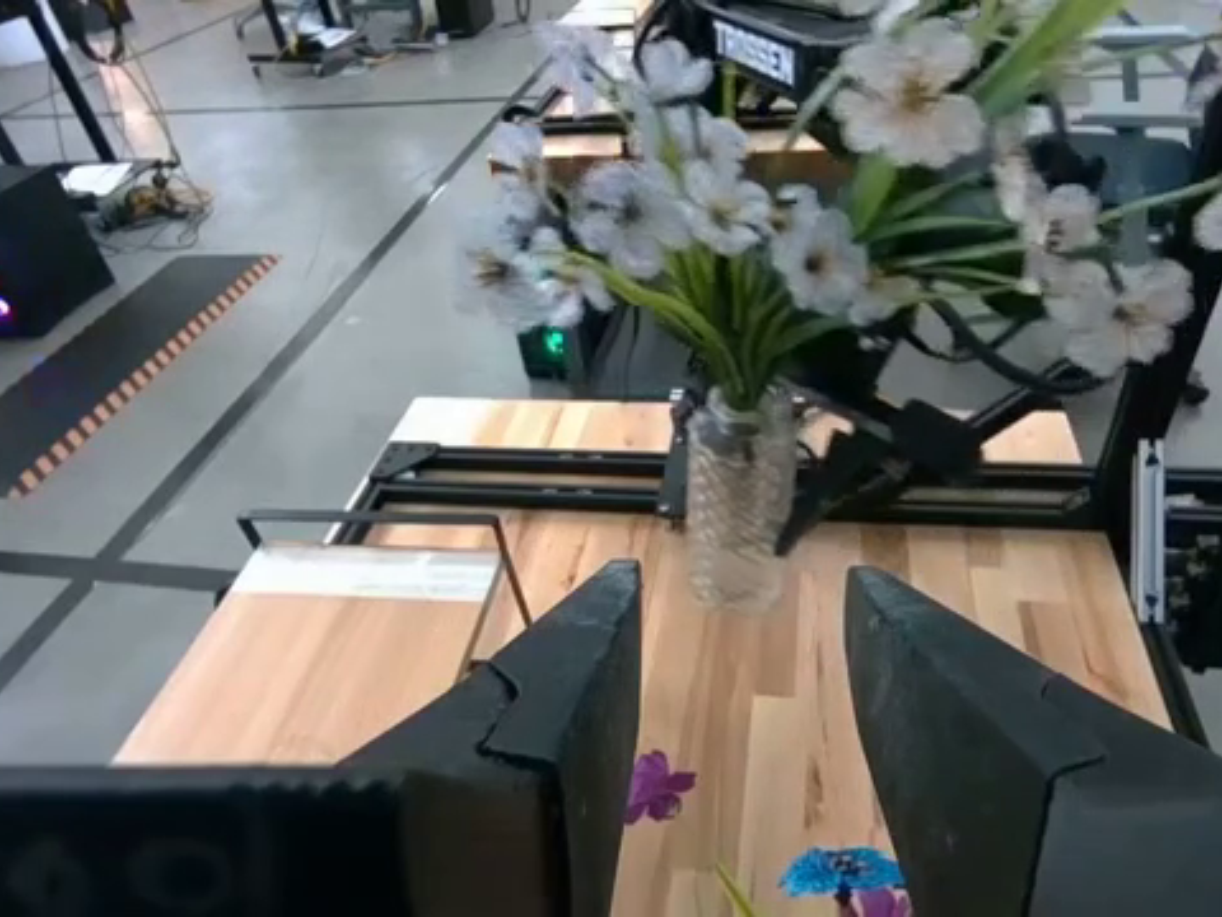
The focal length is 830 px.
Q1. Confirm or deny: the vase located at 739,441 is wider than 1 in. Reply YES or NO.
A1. YES.

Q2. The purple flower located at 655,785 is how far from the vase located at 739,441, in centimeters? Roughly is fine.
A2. Approximately 34 cm.

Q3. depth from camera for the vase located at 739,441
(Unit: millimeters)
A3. I'd say 392 mm.

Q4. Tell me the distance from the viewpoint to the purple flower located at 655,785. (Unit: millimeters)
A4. 613 mm.

